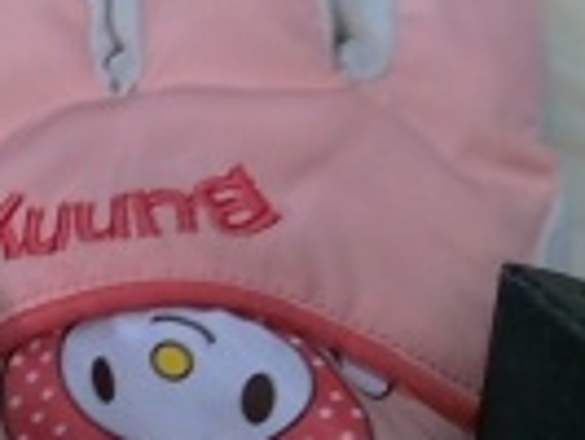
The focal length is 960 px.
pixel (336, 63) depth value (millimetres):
137
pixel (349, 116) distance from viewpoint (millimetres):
119
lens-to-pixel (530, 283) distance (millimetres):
96
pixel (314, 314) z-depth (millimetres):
99
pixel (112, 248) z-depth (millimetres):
101
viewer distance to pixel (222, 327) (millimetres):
96
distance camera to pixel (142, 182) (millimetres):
109
